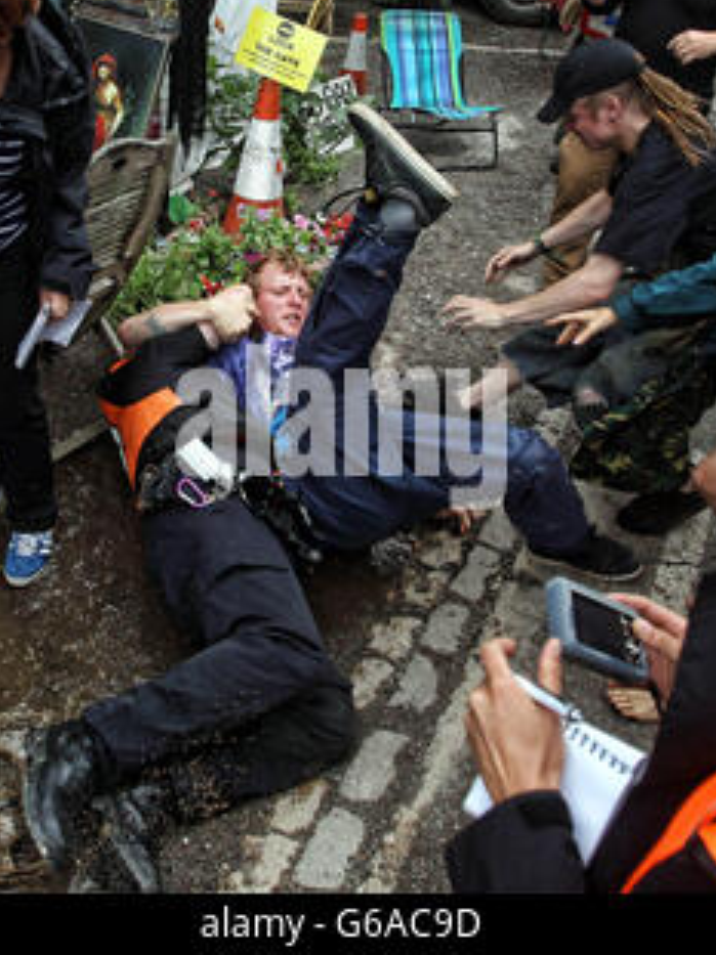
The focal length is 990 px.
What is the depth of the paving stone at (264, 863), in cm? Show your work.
Opposite edges: (283, 834), (245, 892)
True span ≈ 20.2 cm
Span in pixels = sqrt((283 - 245)^2 + (892 - 834)^2) = 69 px
Distance = focal length * true span / span in pixels = 990 * 20.2 / 69 = 289.8 cm
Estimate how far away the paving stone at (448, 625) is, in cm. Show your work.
Opposite edges: (455, 603), (435, 653)
True span ≈ 20.3 cm
Span in pixels = sqrt((455 - 435)^2 + (653 - 603)^2) = 54 px
Distance = focal length * true span / span in pixels = 990 * 20.3 / 54 = 372.2 cm
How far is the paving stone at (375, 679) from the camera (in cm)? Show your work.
Opposite edges: (390, 663), (356, 704)
True span ≈ 19.1 cm
Span in pixels = sqrt((390 - 356)^2 + (704 - 663)^2) = 53 px
Distance = focal length * true span / span in pixels = 990 * 19.1 / 53 = 356.8 cm
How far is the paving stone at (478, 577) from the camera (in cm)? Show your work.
Opposite edges: (491, 549), (461, 598)
True span ≈ 22.7 cm
Span in pixels = sqrt((491 - 461)^2 + (598 - 549)^2) = 57 px
Distance = focal length * true span / span in pixels = 990 * 22.7 / 57 = 394.3 cm
